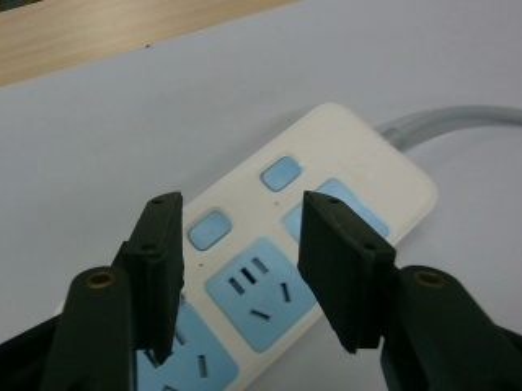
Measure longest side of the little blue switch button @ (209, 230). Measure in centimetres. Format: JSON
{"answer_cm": 1.7}
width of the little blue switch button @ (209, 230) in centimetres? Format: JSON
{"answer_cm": 1.1}
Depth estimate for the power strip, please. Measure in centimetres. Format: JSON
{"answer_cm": 13.8}
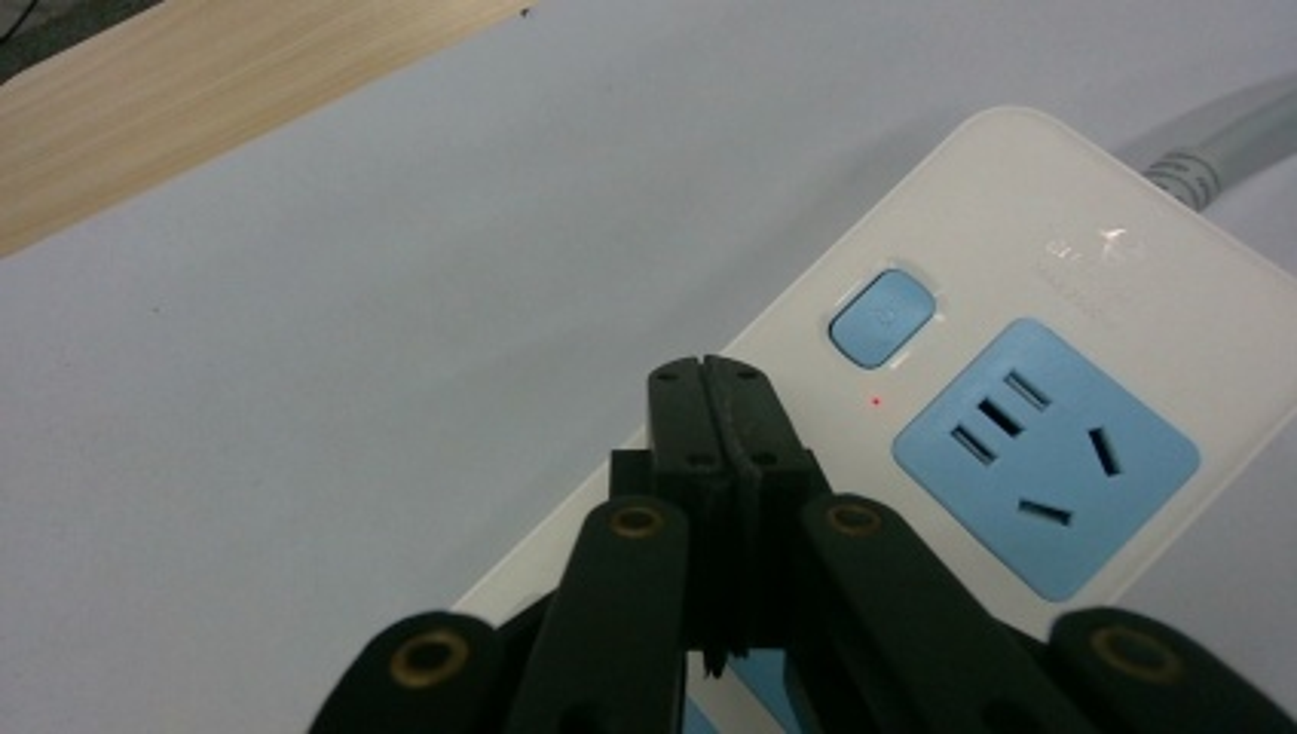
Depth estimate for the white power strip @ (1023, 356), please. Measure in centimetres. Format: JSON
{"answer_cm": 10.9}
